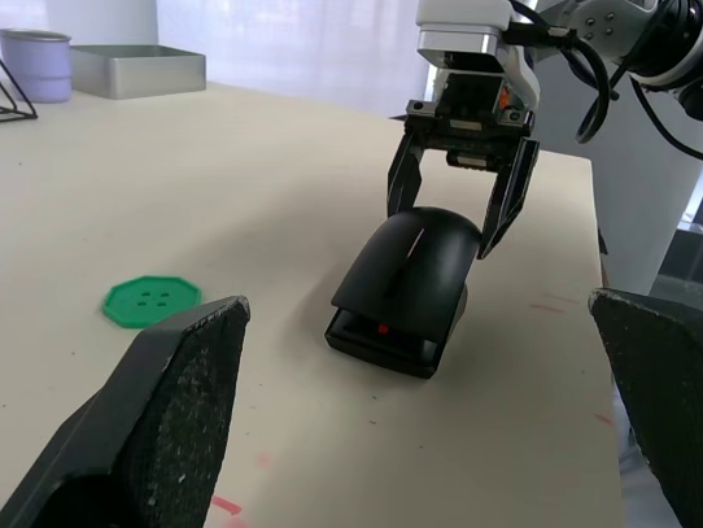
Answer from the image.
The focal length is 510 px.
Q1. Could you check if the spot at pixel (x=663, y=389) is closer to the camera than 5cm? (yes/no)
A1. No

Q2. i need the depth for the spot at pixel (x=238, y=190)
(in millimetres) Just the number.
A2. 455

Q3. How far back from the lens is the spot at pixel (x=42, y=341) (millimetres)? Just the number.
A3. 239

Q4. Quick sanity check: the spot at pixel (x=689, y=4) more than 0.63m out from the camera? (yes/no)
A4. No

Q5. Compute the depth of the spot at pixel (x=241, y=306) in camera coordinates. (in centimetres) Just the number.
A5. 9.9

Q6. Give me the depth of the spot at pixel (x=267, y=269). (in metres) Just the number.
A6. 0.328

